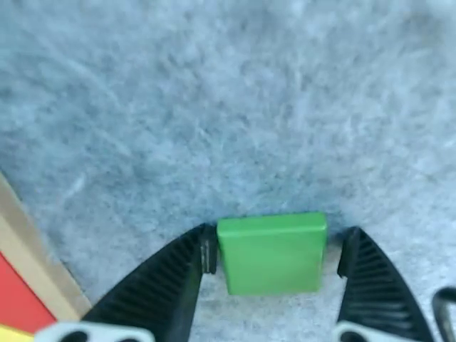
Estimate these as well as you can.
Tell me how wide the green square at x=272, y=251 is.
0.034m.

